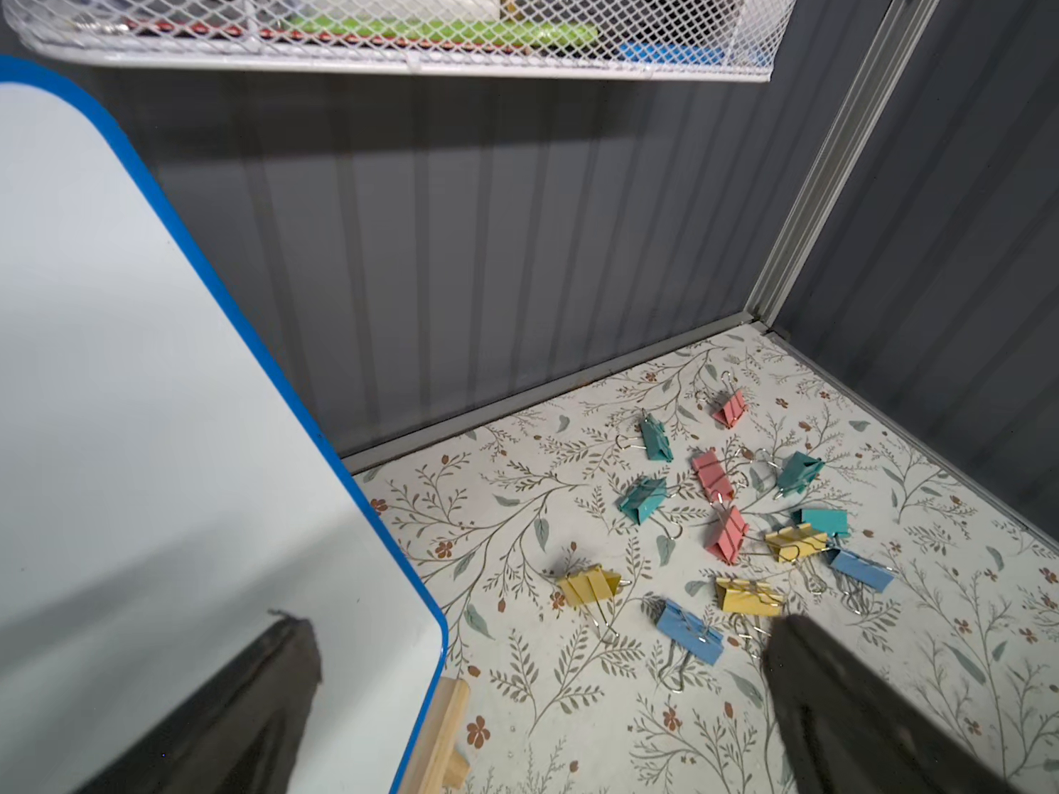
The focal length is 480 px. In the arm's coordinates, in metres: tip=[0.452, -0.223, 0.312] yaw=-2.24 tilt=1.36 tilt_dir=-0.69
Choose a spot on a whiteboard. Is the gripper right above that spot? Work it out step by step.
Whiteboard: pixel (106, 496)
Going straight down, the gripper lands: below the picture
Gap right in the picture ≈ -0.120 m
Gap up in the picture ≈ 0.043 m
Picture right, in the arm's axes = (cos(yaw), sin(yaw)) = (cos(-2.24), sin(-2.24)) = (-0.620, -0.784)
Picture up, in the arm's axes = (-sin(yaw), cos(yaw)) = (0.784, -0.620)
Move = gap right × picture right + gap up × picture up = -0.120 × (-0.620, -0.784) + 0.043 × (0.784, -0.620) = (0.108, 0.067) m
Goal = tip + move = (0.452, -0.223) + (0.108, 0.067) = (0.560, -0.156) m
Length of the move = √(0.108² + 0.067²) = 0.127 m
Lined up (within 0.02 m)? 0.127 ≥ 0.02, so no
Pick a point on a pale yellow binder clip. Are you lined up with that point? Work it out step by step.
Pale yellow binder clip: pixel (595, 585)
Going straight down, the gripper lands: below the picture
Gap right in the picture ≈ 0.070 m
Gap up in the picture ≈ 0.151 m
Picture right, in the arm's axes = (cos(yaw), sin(yaw)) = (cos(-2.24), sin(-2.24)) = (-0.620, -0.784)
Picture up, in the arm's axes = (-sin(yaw), cos(yaw)) = (0.784, -0.620)
Move = gap right × picture right + gap up × picture up = 0.070 × (-0.620, -0.784) + 0.151 × (0.784, -0.620) = (0.075, -0.148) m
Goal = tip + move = (0.452, -0.223) + (0.075, -0.148) = (0.527, -0.371) m
Length of the move = √(0.075² + (-0.148)²) = 0.166 m
Lined up (within 0.02 m)? 0.166 ≥ 0.02, so no
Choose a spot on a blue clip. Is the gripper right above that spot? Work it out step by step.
Blue clip: pixel (685, 629)
Going straight down, the gripper lands: below the picture
Gap right in the picture ≈ 0.146 m
Gap up in the picture ≈ 0.133 m
Picture right, in the arm's axes = (cos(yaw), sin(yaw)) = (cos(-2.24), sin(-2.24)) = (-0.620, -0.784)
Picture up, in the arm's axes = (-sin(yaw), cos(yaw)) = (0.784, -0.620)
Move = gap right × picture right + gap up × picture up = 0.146 × (-0.620, -0.784) + 0.133 × (0.784, -0.620) = (0.014, -0.197) m
Goal = tip + move = (0.452, -0.223) + (0.014, -0.197) = (0.466, -0.420) m
Length of the move = √(0.014² + (-0.197)²) = 0.197 m
Lined up (within 0.02 m)? 0.197 ≥ 0.02, so no
